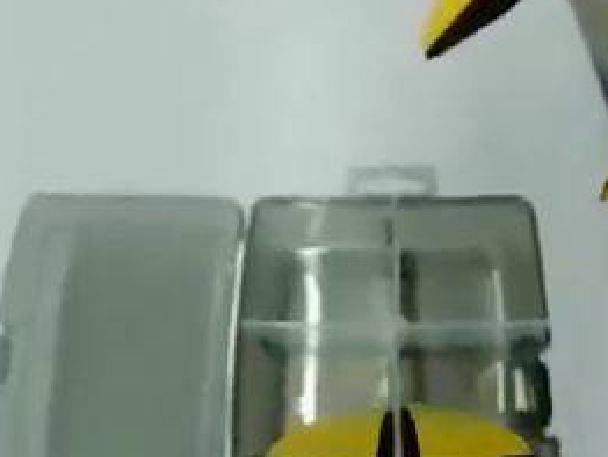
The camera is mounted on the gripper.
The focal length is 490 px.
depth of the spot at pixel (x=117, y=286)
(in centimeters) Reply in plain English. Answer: That's 21.2 cm.
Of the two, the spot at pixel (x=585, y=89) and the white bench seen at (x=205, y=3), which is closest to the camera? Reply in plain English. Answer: Pretty sure it's the spot at pixel (x=585, y=89).
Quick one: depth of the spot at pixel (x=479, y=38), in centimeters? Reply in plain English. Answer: About 28.5 cm.
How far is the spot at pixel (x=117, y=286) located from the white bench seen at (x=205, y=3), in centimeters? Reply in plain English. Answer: I get 22.0 cm.
